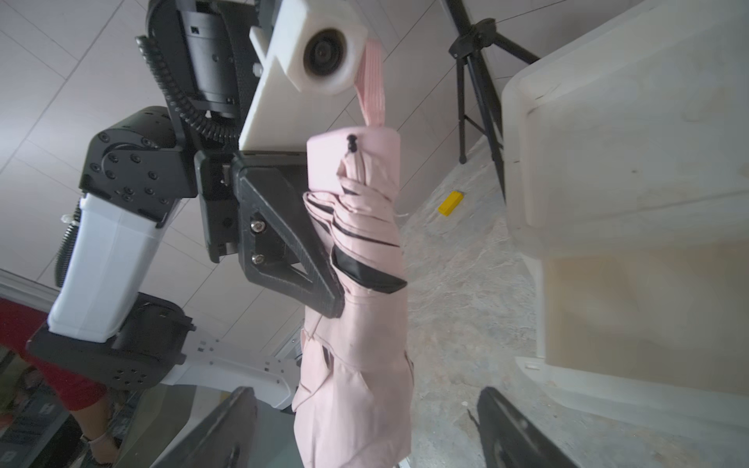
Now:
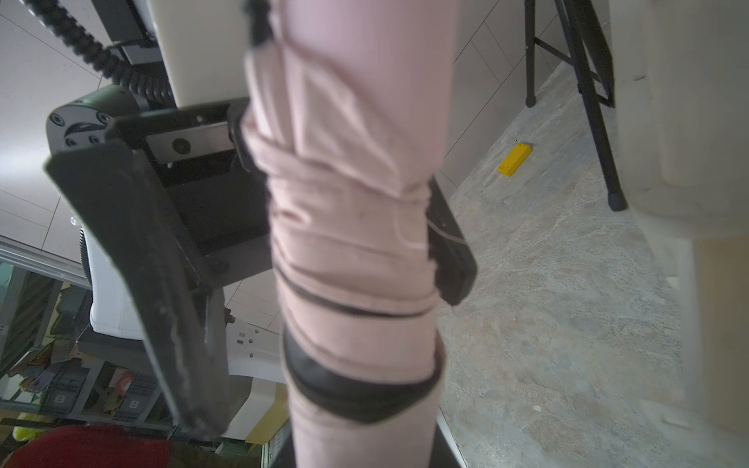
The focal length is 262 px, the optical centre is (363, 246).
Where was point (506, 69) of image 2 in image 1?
[445, 132]
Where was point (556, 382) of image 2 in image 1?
[478, 380]
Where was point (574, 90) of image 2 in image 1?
[490, 158]
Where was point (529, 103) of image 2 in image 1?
[462, 161]
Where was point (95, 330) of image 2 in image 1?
[51, 330]
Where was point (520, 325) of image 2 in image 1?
[453, 336]
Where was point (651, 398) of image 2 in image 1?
[539, 384]
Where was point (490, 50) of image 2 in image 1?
[434, 117]
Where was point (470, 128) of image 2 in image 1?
[417, 173]
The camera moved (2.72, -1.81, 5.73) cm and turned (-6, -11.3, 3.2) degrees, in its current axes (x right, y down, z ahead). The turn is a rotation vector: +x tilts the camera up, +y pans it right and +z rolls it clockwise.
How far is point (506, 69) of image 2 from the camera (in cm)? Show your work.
Match in image 1: (445, 132)
Lens distortion: small, but non-square pixels can throw off triangulation
Depth ≈ 56.6 cm
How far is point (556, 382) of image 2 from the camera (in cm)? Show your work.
Match in image 1: (478, 380)
Lens distortion: small, but non-square pixels can throw off triangulation
Depth ≈ 34.0 cm
